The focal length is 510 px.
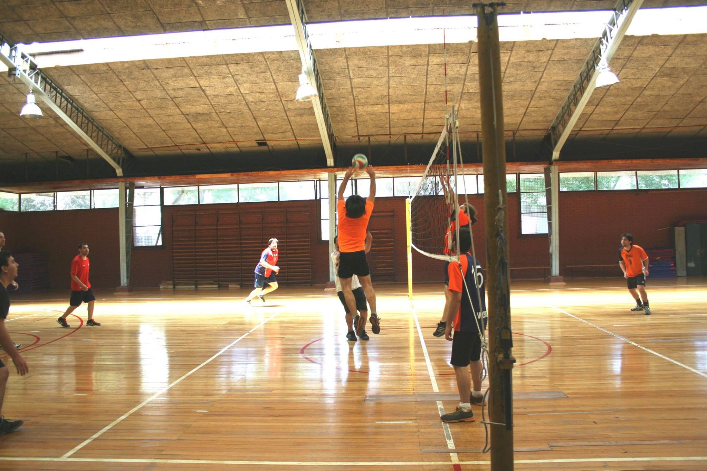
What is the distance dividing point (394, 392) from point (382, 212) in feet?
42.3

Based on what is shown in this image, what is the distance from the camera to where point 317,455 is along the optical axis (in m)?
3.23

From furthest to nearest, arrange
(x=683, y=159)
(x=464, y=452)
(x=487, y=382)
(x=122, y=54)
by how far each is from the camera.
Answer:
(x=683, y=159) → (x=122, y=54) → (x=487, y=382) → (x=464, y=452)

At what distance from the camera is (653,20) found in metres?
11.2

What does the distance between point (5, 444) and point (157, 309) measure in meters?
8.39

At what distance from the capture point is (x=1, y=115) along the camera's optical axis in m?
14.2

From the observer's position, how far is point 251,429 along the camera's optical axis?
12.3ft

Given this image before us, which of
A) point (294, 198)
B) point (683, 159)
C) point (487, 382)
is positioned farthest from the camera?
point (294, 198)

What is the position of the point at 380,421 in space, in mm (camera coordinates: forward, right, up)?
(3828, 202, -1392)

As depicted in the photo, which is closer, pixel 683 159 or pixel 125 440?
pixel 125 440

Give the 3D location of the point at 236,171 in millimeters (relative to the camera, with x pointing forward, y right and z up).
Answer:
(16127, -3699, 2014)

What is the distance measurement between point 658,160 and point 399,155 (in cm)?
755

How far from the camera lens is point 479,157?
16.0m

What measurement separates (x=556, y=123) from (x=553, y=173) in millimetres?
1436

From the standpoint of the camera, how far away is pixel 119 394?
15.7 ft

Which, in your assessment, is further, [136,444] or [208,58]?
[208,58]

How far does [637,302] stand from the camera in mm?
8982

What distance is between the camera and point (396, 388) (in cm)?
469

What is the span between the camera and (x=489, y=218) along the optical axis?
2412 mm

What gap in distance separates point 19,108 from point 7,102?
38 centimetres

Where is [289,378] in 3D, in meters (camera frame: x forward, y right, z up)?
(5.18, -0.65, -1.46)

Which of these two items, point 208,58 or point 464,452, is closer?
point 464,452

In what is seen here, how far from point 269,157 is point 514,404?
13.6m
